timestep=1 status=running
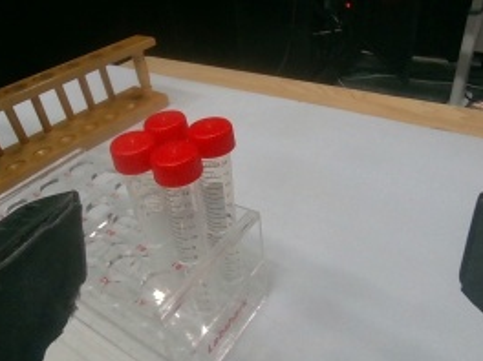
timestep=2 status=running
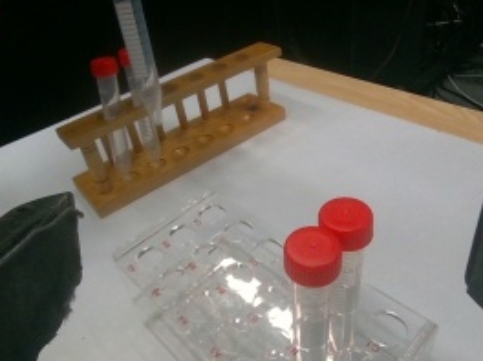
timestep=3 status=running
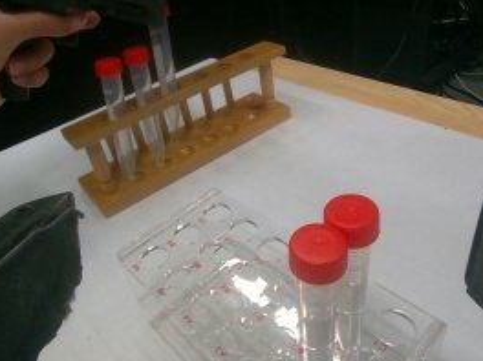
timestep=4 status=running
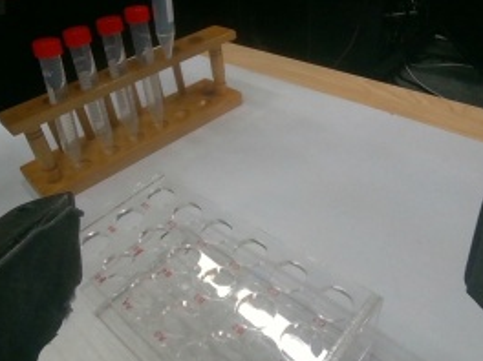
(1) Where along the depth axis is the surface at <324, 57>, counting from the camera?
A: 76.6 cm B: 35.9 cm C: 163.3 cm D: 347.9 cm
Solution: C
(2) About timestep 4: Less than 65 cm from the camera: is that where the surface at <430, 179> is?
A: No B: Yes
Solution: B
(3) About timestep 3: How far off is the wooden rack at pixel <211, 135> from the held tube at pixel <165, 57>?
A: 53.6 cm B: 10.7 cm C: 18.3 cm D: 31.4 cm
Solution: B
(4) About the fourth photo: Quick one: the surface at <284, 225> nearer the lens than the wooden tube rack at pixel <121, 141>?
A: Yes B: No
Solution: A
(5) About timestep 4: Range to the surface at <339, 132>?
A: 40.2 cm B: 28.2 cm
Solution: A
